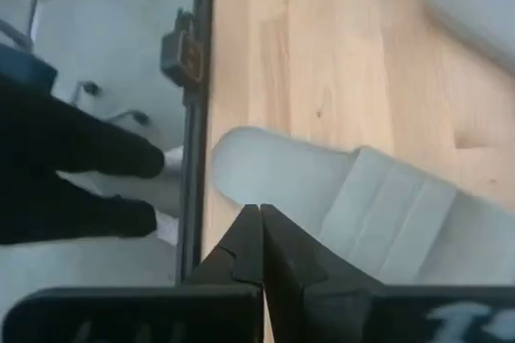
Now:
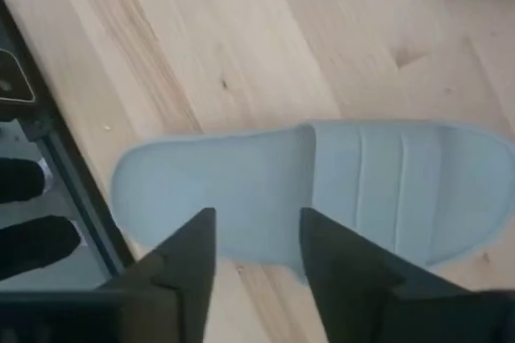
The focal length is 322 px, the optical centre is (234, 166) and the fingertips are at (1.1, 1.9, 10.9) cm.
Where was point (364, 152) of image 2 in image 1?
[387, 182]
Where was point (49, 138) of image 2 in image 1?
[194, 105]
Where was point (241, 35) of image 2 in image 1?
[345, 88]
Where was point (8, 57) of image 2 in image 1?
[198, 51]
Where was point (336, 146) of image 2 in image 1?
[367, 169]
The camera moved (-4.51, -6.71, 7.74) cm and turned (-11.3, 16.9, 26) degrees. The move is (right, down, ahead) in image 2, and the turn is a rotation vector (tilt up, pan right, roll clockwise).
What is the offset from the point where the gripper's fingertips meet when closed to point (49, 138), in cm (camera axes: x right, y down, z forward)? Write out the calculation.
Match in image 1: (194, 105)
Lens distortion: small
Without the rotation = (194, 105) rotated by (11.3, -16.9, -26) degrees = (45, 80)
Parallax in y = 80 - 138 = -58 px
Pixels from centre = 80 - 166 = -86 px
Depth = (focal length * move down - pixels from centre * move ahead) / parallax = (322 * (-6.71) - (-86) * 7.74) / (-58) = (-2160.62 - (-665.64)) / (-58) = -1494.98 / (-58) = 25.8 cm
Right of the camera ~ -15.0 cm
Down from the camera ~ -2.3 cm
From the fingertips = (right, down, depth) - fingertips = (-15.0, -2.3, 25.8) - (1.1, 1.9, 10.9) = (-16.1, -4.2, 14.9) cm
Is that point where the fingertips would close? no
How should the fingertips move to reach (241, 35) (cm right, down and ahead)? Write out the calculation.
Match in image 1: (345, 88)
Lens distortion: small
Without the rotation = (345, 88) rotated by (11.3, -16.9, -26) degrees = (192, 1)
Parallax in x = 192 - 241 = -49 px
Pixels from centre = 192 - 234 = -42 px
Depth = (focal length * move right - pixels from centre * move ahead) / parallax = (322 * (-4.51) - (-42) * 7.74) / (-49) = (-1452.22 - (-325.08)) / (-49) = -1127.14 / (-49) = 23.0 cm
Right of the camera = (x - centre x) * depth / focal length = (241 - 234) * 23.0 / 322 = 0.5 cm
Down from the camera = (y - centre y) * depth / focal length = (35 - 166) * 23.0 / 322 = -9.4 cm
From the fingertips = (right, down, depth) - fingertips = (0.5, -9.4, 23.0) - (1.1, 1.9, 10.9) = (-0.6, -11.3, 12.1) cm
Is that point where the fingertips would close? no
